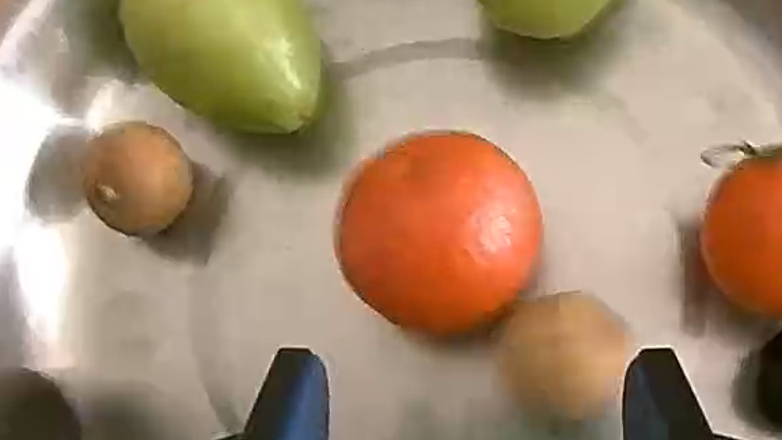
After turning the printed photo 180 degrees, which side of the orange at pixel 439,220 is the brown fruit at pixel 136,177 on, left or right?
right

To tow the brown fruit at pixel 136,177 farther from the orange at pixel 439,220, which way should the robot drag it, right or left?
left

